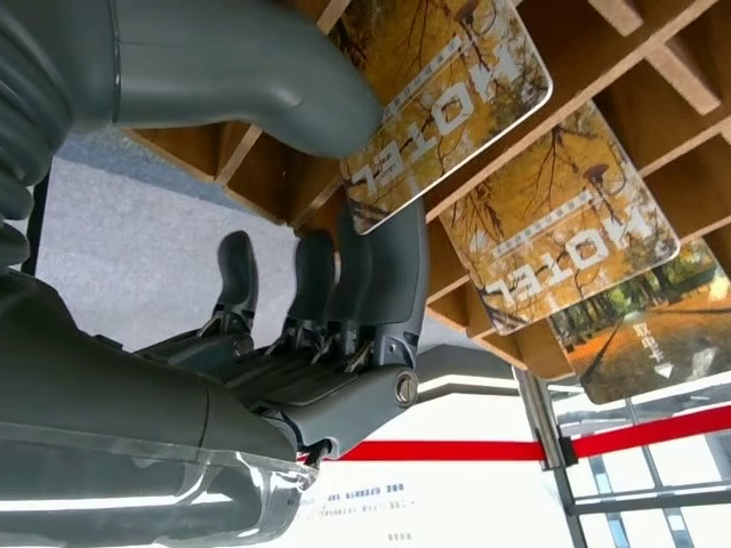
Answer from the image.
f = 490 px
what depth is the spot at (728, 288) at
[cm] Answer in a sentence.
The camera sees the spot at (728, 288) at a depth of 13.2 centimetres.
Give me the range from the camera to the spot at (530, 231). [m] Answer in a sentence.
Measured from the camera, the spot at (530, 231) is 0.128 metres away.
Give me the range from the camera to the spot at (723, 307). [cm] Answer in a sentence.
From the lens, the spot at (723, 307) is about 13.3 centimetres away.
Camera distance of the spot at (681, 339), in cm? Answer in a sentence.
Measured from the camera, the spot at (681, 339) is 14.1 centimetres away.
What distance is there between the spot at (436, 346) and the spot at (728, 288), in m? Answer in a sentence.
distance from the spot at (436, 346) to the spot at (728, 288) is roughly 3.475 metres
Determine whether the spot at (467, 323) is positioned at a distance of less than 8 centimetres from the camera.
no
